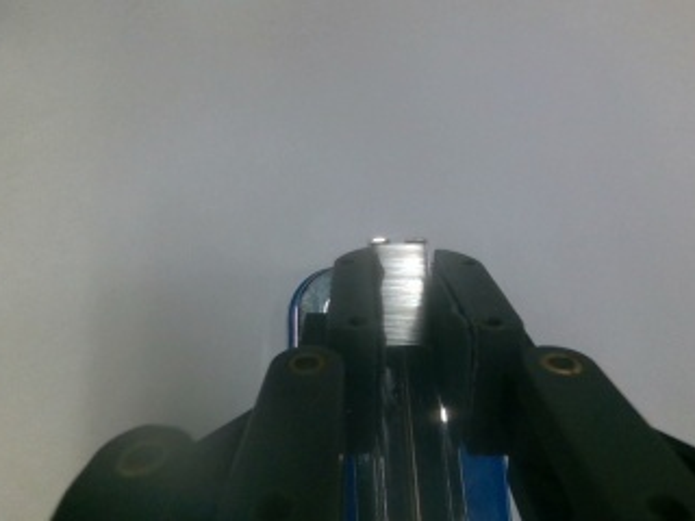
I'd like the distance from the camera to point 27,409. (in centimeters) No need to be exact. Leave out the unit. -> 14
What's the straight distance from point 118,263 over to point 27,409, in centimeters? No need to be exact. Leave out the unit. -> 5
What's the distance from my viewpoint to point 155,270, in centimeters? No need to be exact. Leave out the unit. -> 15
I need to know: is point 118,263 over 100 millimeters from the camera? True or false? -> true
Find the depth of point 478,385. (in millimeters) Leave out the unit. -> 72
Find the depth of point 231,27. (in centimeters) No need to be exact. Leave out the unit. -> 20
